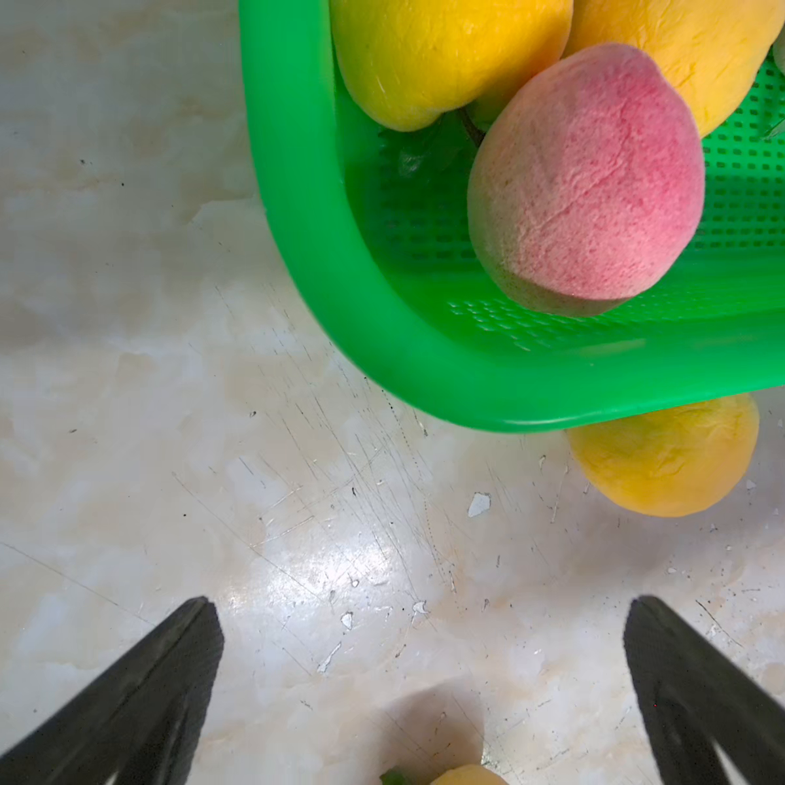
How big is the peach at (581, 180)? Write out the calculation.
Actual size ≈ 6.5 cm
Opposite edges: (516, 95), (657, 280)
Apparent size = √((657 - 516)² + (280 - 95)²) = 233 px
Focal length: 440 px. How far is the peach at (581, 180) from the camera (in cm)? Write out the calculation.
Distance = focal length × actual size / apparent size = 440 × 6.5 / 233 = 12.3 cm
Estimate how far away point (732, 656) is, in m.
0.30
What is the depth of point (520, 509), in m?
0.23
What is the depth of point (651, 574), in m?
0.27
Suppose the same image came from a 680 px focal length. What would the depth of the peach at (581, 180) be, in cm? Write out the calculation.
Distance = focal length × actual size / apparent size = 680 × 6.5 / 233 = 19.0 cm
